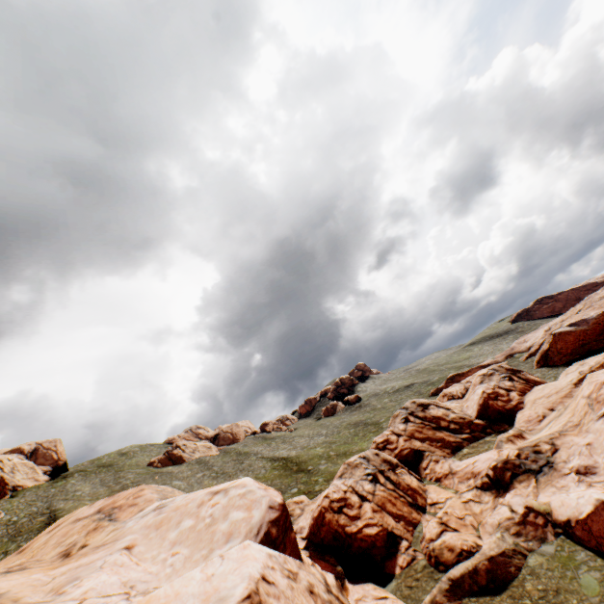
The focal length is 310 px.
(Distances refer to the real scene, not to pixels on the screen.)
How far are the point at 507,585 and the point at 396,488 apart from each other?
13213mm

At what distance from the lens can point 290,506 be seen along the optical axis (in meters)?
41.8

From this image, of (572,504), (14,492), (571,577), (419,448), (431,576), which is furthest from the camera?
(14,492)

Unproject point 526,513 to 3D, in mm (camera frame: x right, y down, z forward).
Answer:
(17825, 16913, 24538)

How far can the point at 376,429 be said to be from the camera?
64.8 metres

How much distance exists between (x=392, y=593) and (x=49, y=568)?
23.8m

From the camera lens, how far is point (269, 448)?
2939 inches

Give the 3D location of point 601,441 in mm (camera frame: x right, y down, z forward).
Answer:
(24704, 11603, 25479)

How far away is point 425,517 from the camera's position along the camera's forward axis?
31.0 meters

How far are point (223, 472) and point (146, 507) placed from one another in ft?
181

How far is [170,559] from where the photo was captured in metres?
12.8

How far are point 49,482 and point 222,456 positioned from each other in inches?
1610

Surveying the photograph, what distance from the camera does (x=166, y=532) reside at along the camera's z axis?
47.3ft

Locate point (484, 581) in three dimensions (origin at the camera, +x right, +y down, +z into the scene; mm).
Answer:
(12715, 19583, 21580)

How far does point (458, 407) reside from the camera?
52.9 metres

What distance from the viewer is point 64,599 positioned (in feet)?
34.7

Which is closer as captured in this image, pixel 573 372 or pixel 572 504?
pixel 572 504

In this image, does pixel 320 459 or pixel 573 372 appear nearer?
pixel 573 372

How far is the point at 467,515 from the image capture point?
92.5ft

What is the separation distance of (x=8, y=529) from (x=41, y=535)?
5994 cm

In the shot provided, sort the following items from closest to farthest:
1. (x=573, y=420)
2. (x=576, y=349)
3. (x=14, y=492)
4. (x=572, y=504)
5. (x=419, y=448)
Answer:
(x=572, y=504), (x=573, y=420), (x=419, y=448), (x=576, y=349), (x=14, y=492)

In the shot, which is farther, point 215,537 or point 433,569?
point 433,569

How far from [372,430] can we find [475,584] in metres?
44.2
